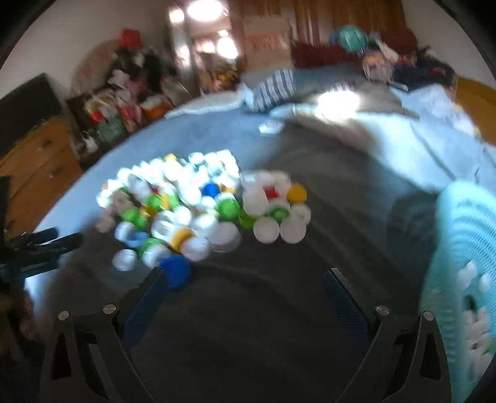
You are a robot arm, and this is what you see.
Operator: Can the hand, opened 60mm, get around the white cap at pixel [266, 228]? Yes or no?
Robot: Yes
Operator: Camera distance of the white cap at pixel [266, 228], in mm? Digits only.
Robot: 216
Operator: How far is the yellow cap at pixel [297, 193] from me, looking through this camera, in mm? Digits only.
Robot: 265
